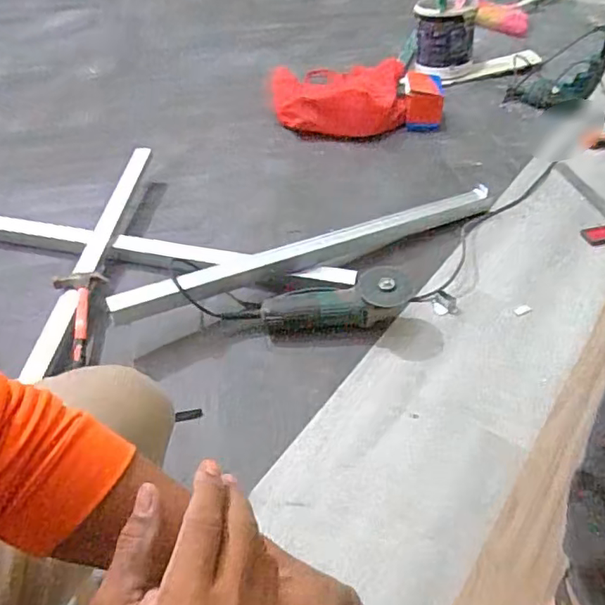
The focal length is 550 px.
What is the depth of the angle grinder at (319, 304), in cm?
98.6
